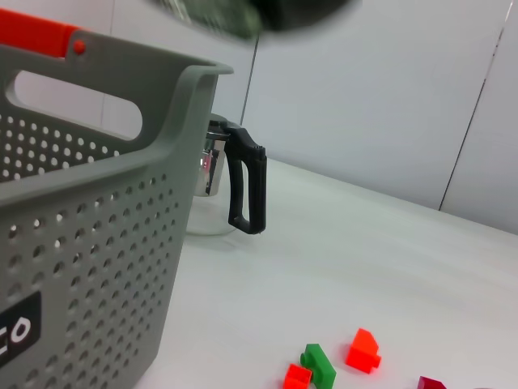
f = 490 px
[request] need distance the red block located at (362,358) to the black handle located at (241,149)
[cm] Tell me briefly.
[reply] Roughly 22.6 cm.
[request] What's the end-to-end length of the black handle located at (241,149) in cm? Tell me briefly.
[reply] Maybe 10.7 cm.
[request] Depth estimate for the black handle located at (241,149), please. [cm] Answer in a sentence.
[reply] The camera is 48.9 cm from the black handle located at (241,149).
